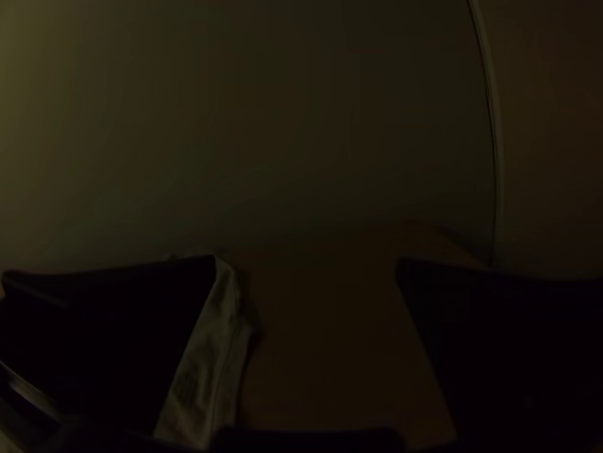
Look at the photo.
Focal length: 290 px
Of pixel (423, 243) and pixel (244, 174), the one farther from the camera is pixel (244, 174).
The scene depth at pixel (143, 249) is 60.1cm.
The depth of pixel (322, 18) is 47.4cm.
